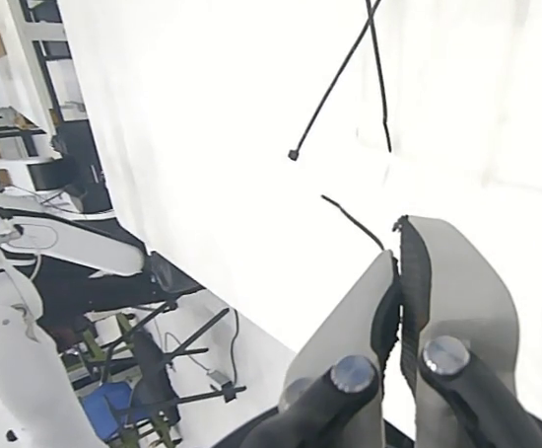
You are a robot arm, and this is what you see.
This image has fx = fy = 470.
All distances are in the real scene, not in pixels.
[INFO] the point at (x=264, y=29) → the point at (x=167, y=38) length: 172 millimeters
[INFO] farther from camera (the point at (x=425, y=429) vs the point at (x=167, y=38)): the point at (x=167, y=38)
[INFO] real distance the point at (x=401, y=148) to the point at (x=210, y=105): 229 millimeters
[INFO] the point at (x=240, y=317) distance from the point at (x=393, y=297): 2417 millimeters
